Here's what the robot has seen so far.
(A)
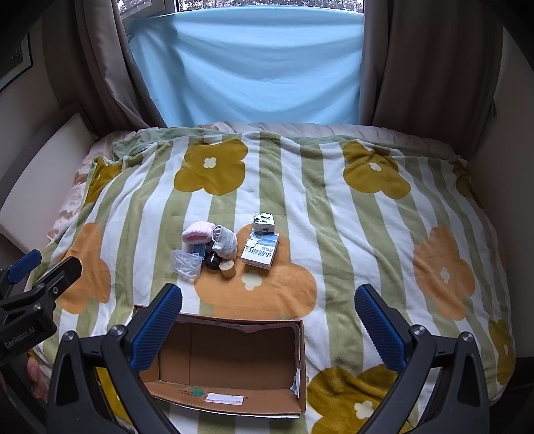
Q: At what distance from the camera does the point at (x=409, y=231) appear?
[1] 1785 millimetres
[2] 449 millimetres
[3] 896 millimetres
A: 2
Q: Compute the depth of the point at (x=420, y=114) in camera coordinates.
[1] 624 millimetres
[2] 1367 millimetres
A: 1
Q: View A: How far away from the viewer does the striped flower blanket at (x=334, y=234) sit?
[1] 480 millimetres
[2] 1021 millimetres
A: 1
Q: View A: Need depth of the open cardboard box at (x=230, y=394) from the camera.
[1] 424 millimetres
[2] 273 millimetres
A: 2
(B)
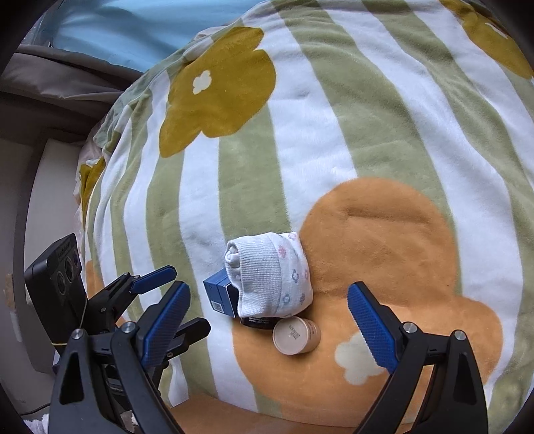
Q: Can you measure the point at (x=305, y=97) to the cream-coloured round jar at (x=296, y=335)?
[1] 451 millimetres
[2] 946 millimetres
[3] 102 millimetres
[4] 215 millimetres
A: 4
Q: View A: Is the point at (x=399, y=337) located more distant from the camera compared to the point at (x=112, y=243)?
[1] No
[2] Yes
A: 1
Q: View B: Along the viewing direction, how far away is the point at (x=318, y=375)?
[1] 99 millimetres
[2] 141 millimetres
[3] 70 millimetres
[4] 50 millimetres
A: 2
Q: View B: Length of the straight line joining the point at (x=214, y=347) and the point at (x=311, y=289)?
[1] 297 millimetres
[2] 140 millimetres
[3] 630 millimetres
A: 2
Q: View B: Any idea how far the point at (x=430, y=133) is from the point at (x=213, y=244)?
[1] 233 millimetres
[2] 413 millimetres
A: 1
